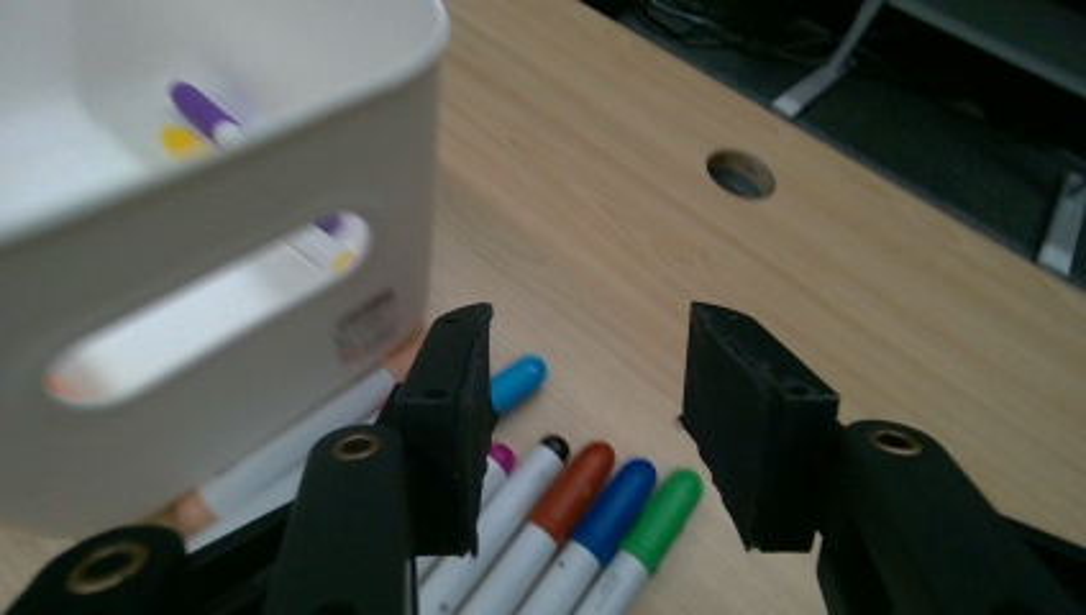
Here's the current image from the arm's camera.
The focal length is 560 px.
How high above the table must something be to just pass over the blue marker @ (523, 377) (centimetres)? 1.7
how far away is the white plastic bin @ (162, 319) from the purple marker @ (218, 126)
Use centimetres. 11.2
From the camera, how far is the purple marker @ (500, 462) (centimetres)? 22.1
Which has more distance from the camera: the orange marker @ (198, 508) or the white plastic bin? white plastic bin
